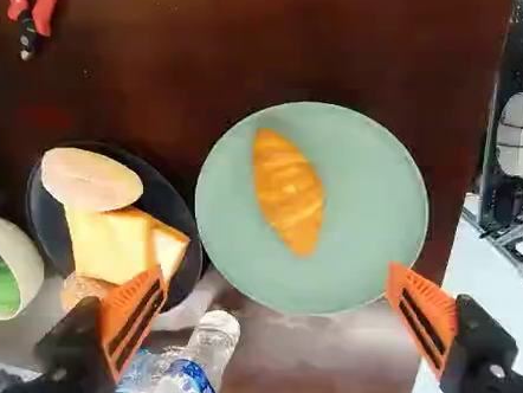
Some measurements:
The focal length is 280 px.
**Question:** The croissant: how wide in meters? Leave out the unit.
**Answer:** 0.069

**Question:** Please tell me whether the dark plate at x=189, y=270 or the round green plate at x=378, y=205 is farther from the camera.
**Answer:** dark plate

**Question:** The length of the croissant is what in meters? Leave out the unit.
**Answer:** 0.119

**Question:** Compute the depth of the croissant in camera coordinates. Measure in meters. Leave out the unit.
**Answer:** 0.272

